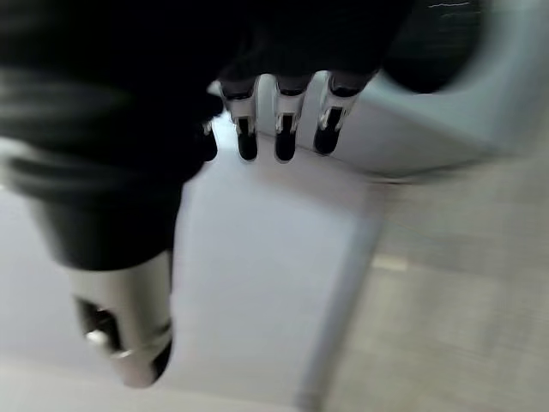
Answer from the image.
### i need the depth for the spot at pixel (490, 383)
Somewhere near 61.9 cm.

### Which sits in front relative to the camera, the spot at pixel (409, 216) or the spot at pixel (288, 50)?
Looks like the spot at pixel (288, 50).

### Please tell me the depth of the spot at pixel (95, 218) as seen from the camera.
The depth is 6.4 cm.

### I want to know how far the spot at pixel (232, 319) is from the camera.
Roughly 109.8 cm.

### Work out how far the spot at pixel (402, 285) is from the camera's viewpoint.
97.1 cm or so.

